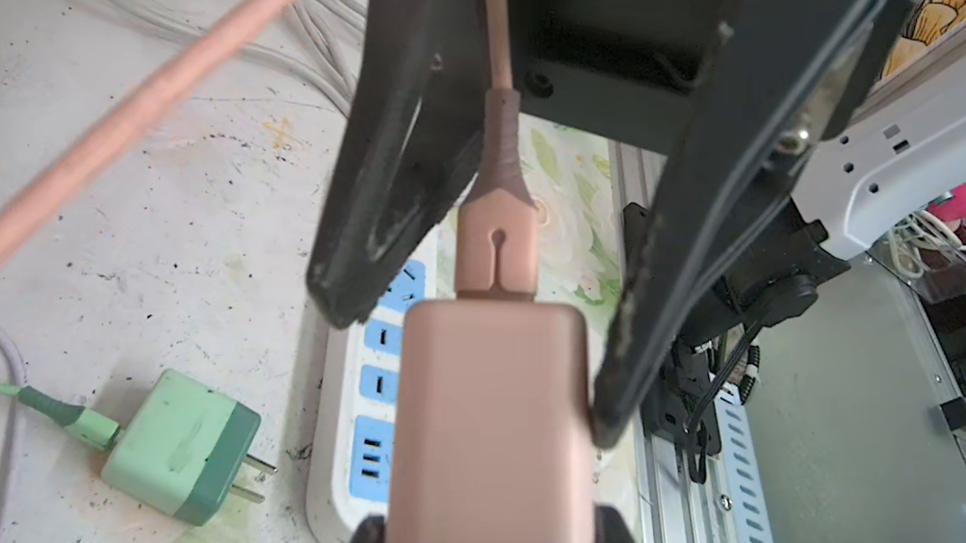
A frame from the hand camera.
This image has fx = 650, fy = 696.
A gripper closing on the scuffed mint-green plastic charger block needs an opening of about 0.044 meters.
